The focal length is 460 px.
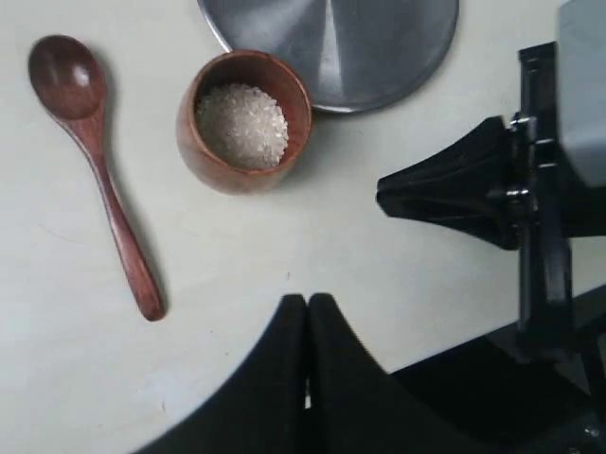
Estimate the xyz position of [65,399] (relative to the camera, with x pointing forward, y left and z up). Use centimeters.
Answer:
(27.4, 13.7, -11.3)

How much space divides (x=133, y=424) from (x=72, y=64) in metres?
0.221

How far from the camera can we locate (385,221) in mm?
346

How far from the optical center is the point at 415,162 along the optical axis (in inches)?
14.06

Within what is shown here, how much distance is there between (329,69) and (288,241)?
129mm

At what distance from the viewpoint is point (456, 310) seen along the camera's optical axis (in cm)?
35.5

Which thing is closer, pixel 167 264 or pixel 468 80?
pixel 167 264

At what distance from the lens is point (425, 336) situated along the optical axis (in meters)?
0.345

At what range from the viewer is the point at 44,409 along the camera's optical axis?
270mm

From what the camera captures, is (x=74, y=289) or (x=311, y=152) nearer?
(x=74, y=289)

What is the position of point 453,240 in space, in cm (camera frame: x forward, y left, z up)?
(36.0, -11.7, -2.7)

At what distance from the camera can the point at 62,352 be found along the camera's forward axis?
0.276 m

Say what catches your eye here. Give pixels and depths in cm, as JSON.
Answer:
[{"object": "spoon", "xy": [98, 170], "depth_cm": 28.6}, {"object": "little rice", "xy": [242, 124], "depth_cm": 28.6}]

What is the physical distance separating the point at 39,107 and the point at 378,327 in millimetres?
264

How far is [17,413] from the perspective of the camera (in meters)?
0.266

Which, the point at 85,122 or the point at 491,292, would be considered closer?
the point at 85,122

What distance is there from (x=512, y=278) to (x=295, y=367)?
0.337 m

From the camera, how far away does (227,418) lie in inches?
2.61
